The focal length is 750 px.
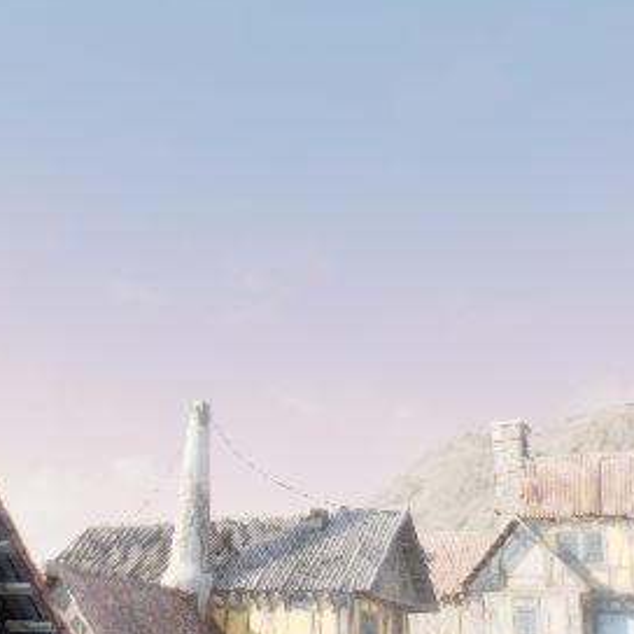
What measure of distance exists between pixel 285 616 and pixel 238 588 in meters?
1.67

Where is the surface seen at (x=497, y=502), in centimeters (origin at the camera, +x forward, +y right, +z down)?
(3313, 785, 854)

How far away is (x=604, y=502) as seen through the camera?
30.0m

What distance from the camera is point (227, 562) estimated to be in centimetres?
2371

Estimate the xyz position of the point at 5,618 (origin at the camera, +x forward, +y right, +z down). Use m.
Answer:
(6.42, -2.95, 2.89)

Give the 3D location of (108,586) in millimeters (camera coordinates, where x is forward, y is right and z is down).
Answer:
(18667, -5625, 7351)

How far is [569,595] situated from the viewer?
28237mm

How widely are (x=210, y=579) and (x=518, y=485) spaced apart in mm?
16054

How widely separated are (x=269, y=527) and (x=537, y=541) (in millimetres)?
11138

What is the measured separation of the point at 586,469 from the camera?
3187cm

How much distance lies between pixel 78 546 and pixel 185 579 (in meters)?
7.89

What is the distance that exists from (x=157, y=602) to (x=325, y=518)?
260 inches

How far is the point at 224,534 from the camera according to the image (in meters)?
25.7

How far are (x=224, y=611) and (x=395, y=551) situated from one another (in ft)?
20.2

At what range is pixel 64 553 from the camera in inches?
1078

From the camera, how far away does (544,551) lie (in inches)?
1163

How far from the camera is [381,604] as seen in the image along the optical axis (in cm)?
2332

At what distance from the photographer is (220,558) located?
24127 millimetres
